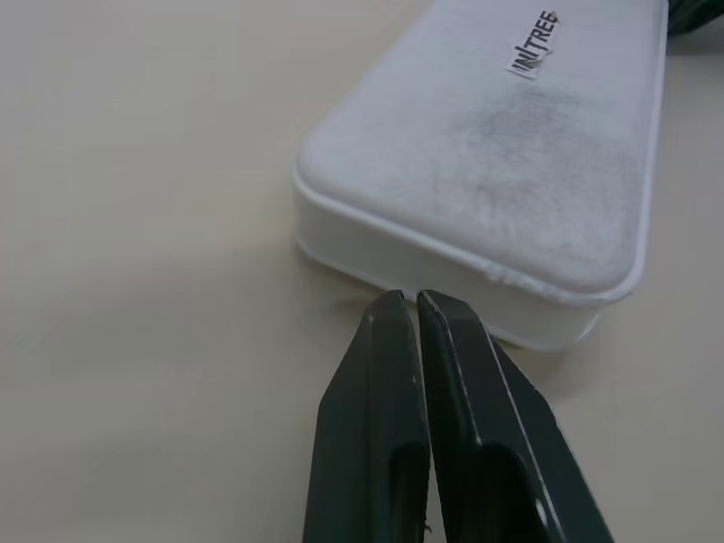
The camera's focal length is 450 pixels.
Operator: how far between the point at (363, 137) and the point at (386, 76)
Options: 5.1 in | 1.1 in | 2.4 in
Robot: 1.1 in
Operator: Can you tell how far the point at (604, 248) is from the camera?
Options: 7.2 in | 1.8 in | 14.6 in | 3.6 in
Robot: 3.6 in
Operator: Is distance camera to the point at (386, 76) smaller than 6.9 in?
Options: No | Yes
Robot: Yes
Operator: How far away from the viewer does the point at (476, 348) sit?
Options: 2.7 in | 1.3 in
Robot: 2.7 in
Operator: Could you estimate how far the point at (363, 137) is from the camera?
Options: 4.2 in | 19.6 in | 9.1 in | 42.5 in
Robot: 4.2 in
